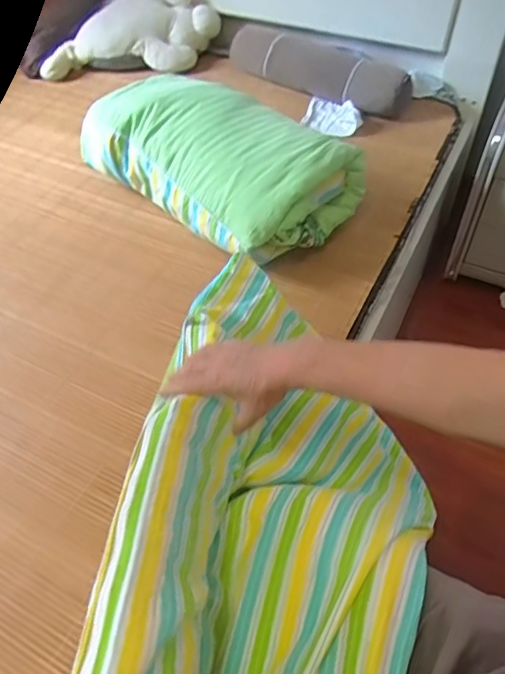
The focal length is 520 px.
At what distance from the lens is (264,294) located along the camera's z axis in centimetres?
72.5

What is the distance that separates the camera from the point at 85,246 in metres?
1.018

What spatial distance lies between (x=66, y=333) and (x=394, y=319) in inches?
36.16

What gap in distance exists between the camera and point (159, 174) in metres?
0.967

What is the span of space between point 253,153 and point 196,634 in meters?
0.699

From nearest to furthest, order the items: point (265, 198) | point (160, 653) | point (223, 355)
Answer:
1. point (160, 653)
2. point (223, 355)
3. point (265, 198)

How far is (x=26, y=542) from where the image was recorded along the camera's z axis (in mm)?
667

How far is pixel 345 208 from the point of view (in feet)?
3.145

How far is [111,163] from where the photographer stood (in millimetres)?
1040

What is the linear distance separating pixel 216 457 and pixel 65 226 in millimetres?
709

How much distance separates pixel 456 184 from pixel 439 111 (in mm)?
223

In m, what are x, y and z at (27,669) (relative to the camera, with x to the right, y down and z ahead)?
(-0.243, 0.360, 0.578)

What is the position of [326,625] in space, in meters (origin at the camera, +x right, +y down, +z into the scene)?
(0.070, 0.275, 0.497)

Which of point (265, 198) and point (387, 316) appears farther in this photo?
point (387, 316)

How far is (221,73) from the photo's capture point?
4.356 ft

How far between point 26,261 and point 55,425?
1.227 feet

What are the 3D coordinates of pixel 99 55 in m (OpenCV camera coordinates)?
(-0.417, -0.766, 1.427)

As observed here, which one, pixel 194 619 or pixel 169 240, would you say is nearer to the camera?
pixel 194 619

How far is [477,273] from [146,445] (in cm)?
116.6

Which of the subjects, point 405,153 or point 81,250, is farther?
point 405,153

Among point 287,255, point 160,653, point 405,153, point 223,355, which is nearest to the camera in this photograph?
point 160,653

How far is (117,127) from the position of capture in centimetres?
98.3

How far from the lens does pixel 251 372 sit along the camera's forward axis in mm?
515
